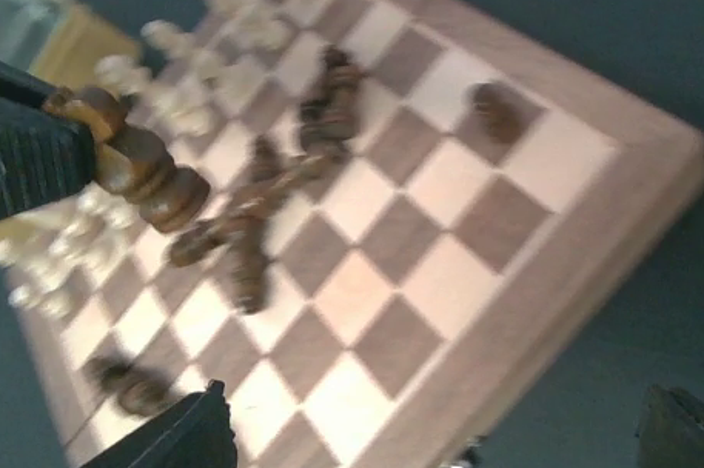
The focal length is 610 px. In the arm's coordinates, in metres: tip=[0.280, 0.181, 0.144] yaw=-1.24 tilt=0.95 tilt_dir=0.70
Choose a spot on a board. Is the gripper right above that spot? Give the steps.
Board: pixel (439, 268)
Spot straight below the gripper: (609, 450)
Offset right in the picture ≈ -0.052 m
Offset up in the picture ≈ 0.065 m
Picture right, in the arm's axes = (cos(yaw), sin(yaw)) = (cos(-1.24), sin(-1.24)) = (0.325, -0.946)
Picture up, in the arm's axes = (-sin(yaw), cos(yaw)) = (0.946, 0.325)
Move = offset right × picture right + offset up × picture up = -0.052 × (0.325, -0.946) + 0.065 × (0.946, 0.325) = (0.045, 0.070) m
Target = tip + move = (0.280, 0.181) + (0.045, 0.070) = (0.325, 0.251) m
Distance to move = √(0.045² + 0.070²) = 0.083 m
Lined up (within 0.02 m)? 0.083 ≥ 0.02, so no
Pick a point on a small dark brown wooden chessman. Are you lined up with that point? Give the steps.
Small dark brown wooden chessman: pixel (501, 119)
Spot straight below the gripper: (609, 450)
Offset right in the picture ≈ -0.018 m
Offset up in the picture ≈ 0.114 m
Picture right, in the arm's axes = (cos(yaw), sin(yaw)) = (cos(-1.24), sin(-1.24)) = (0.325, -0.946)
Picture up, in the arm's axes = (-sin(yaw), cos(yaw)) = (0.946, 0.325)
Move = offset right × picture right + offset up × picture up = -0.018 × (0.325, -0.946) + 0.114 × (0.946, 0.325) = (0.102, 0.054) m
Target = tip + move = (0.280, 0.181) + (0.102, 0.054) = (0.382, 0.235) m
Distance to move = √(0.102² + 0.054²) = 0.115 m
Lined up (within 0.02 m)? 0.115 ≥ 0.02, so no
